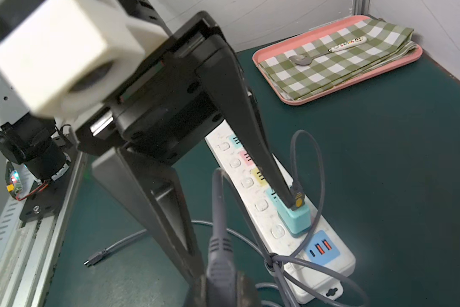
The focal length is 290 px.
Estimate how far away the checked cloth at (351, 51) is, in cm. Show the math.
True span ≈ 32.1 cm
Edges: (273, 83), (410, 28)
Span in pixels = √((410 - 273)² + (83 - 28)²) = 148 px
Distance from the camera = focal length · true span / span in pixels = 290 · 32.1 / 148 = 62.9 cm
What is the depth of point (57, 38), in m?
0.063
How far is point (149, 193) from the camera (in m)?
0.150
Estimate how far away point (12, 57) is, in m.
0.066
